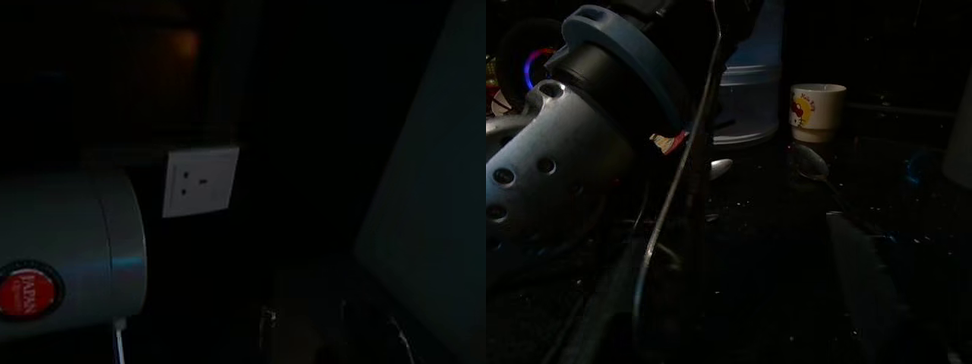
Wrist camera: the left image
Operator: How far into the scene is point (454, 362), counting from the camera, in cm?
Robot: roughly 60.6 cm
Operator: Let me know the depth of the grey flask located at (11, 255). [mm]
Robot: roughly 338 mm
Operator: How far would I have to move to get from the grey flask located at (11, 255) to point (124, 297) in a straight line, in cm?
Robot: roughly 8.8 cm
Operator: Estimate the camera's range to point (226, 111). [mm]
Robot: roughly 529 mm
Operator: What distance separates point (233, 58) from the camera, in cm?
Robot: roughly 50.1 cm
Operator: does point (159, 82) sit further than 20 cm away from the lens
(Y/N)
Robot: Y
